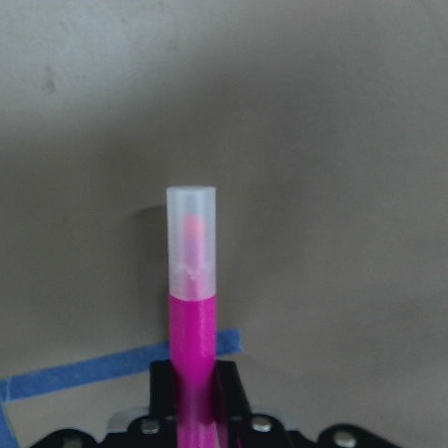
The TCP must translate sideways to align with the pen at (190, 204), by 0.2 cm left.
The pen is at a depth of 14.1 cm.
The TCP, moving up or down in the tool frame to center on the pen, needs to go 6.7 cm up.
